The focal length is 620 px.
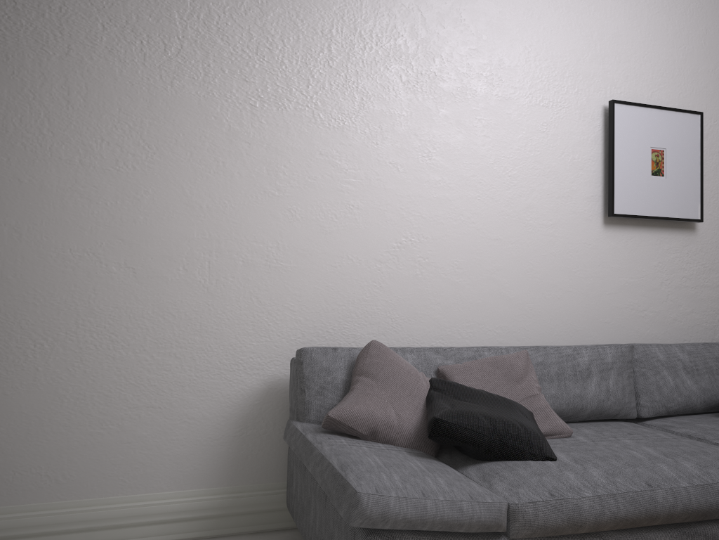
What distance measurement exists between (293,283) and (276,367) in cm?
35

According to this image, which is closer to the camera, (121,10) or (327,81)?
(121,10)

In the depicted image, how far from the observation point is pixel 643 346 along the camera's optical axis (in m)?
2.80

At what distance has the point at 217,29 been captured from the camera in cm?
251

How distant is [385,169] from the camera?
2.73 metres

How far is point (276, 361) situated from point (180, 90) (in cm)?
115

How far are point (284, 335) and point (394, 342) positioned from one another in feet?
1.58

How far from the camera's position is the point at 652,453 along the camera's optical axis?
6.59ft

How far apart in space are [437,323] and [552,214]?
0.80 meters

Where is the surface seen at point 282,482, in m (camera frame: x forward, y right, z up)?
(2.54, -0.42, -0.86)

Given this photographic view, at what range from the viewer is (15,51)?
227 cm

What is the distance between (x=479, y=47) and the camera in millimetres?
2893

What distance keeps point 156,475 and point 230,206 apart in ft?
3.55

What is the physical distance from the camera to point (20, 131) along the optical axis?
2.27 metres

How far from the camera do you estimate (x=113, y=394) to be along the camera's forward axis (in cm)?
235

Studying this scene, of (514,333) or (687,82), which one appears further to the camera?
(687,82)

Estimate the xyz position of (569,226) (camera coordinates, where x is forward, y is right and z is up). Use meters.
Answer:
(3.03, 0.90, 0.22)

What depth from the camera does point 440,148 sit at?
2.82 m

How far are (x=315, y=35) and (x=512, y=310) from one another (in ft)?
4.94

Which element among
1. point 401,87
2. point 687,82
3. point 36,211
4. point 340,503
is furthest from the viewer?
point 687,82

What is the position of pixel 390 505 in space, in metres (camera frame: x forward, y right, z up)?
(1.47, 0.02, -0.55)

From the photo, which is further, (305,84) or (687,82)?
(687,82)

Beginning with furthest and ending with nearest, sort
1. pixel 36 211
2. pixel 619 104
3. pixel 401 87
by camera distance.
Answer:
pixel 619 104
pixel 401 87
pixel 36 211
